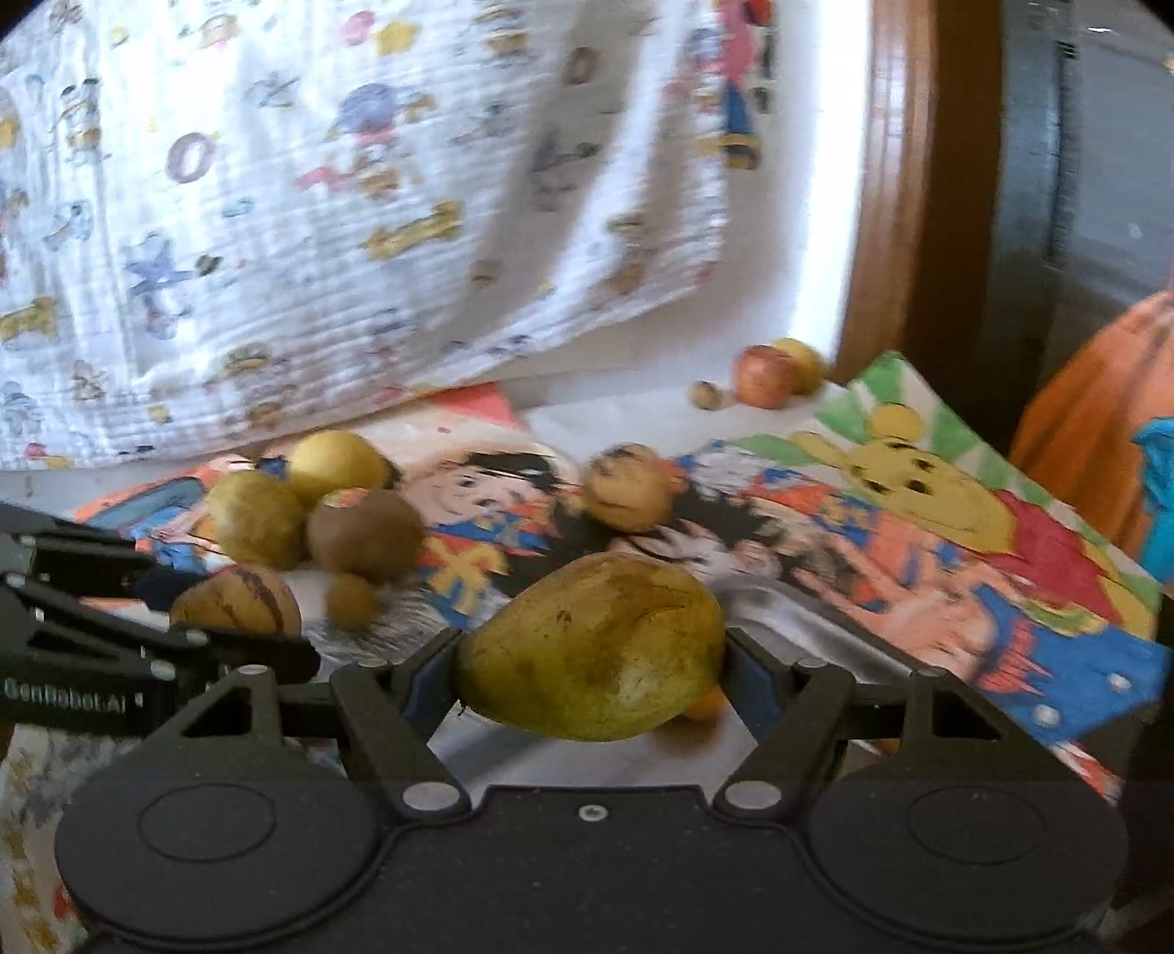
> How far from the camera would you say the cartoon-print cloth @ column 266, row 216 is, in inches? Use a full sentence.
The distance between the lens and the cartoon-print cloth @ column 266, row 216 is 10.6 inches.
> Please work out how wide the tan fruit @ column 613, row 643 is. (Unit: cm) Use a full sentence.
In reality, the tan fruit @ column 613, row 643 is 4.3 centimeters wide.
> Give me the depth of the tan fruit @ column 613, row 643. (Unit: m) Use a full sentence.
From the viewpoint of this photo, the tan fruit @ column 613, row 643 is 0.115 meters away.
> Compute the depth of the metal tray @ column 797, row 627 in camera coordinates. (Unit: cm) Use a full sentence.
The distance between the lens and the metal tray @ column 797, row 627 is 25.7 centimeters.
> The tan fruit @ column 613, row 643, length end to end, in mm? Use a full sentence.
Along its longest axis, the tan fruit @ column 613, row 643 measures 61 millimeters.
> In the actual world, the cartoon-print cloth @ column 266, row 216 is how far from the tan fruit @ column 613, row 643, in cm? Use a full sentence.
A straight line from the cartoon-print cloth @ column 266, row 216 to the tan fruit @ column 613, row 643 would be 34.0 centimeters long.
